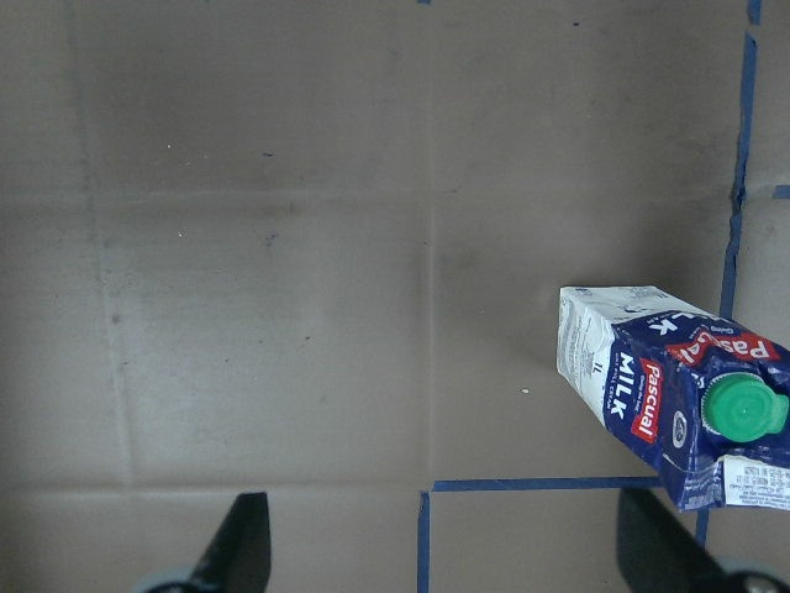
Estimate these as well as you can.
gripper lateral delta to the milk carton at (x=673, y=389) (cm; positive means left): -12.3
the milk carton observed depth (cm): 28.3
